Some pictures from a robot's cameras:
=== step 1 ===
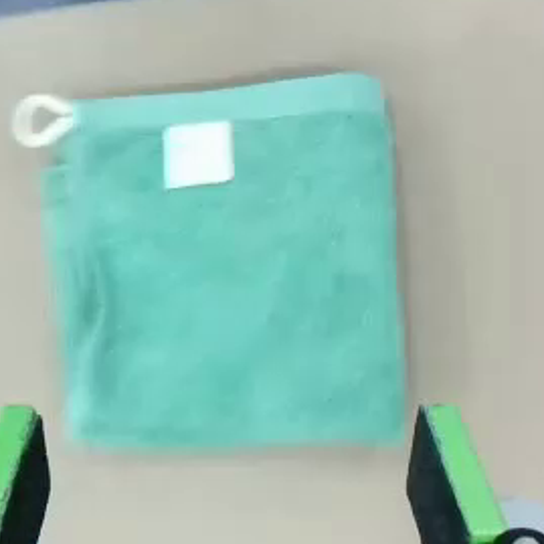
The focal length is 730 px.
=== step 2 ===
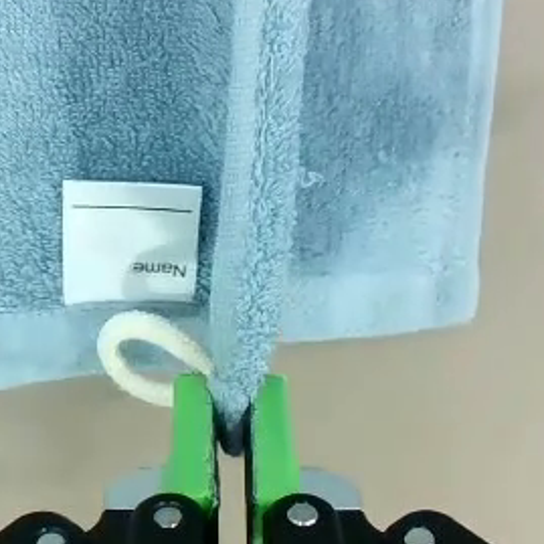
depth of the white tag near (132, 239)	18cm
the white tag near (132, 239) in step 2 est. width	3cm
